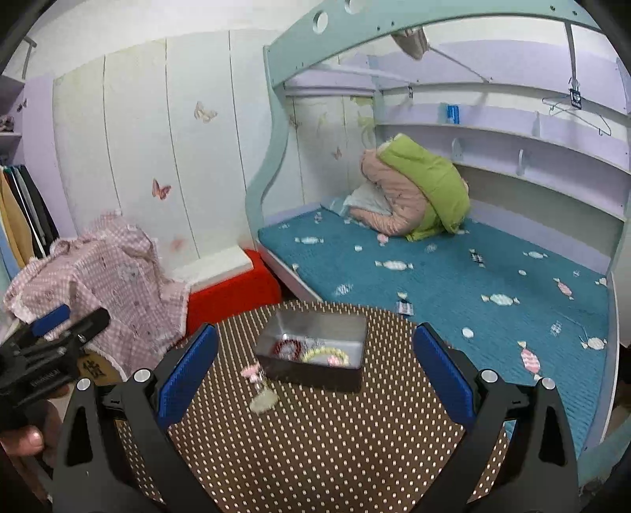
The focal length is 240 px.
Taking depth into account, pixel (165, 122) and pixel (200, 299) are 1022 millimeters apart.
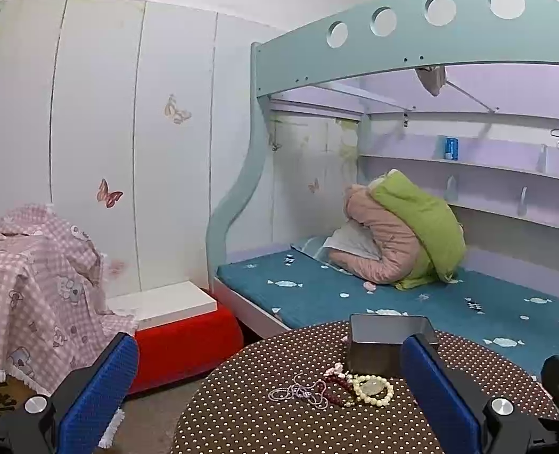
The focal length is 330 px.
Taking depth into account, pixel (100, 12) and pixel (327, 60) are 1081 millimeters apart.
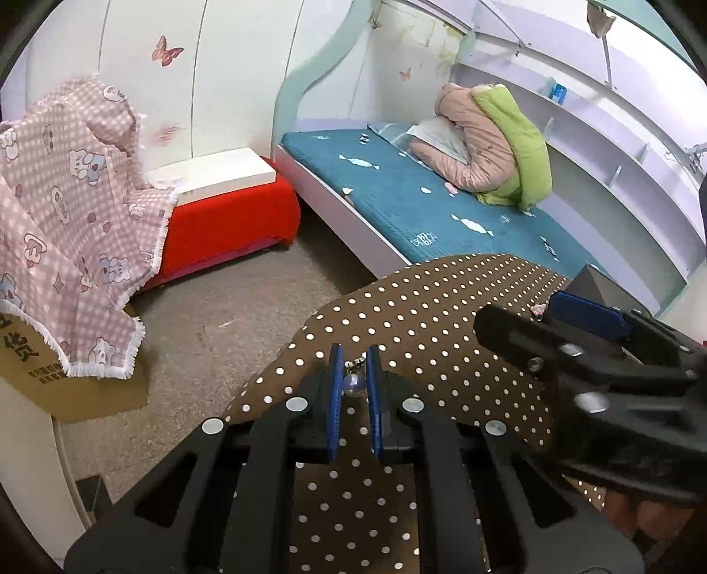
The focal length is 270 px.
Taking depth into account, pixel (153, 141) and pixel (489, 403) are 1237 millimeters apart.
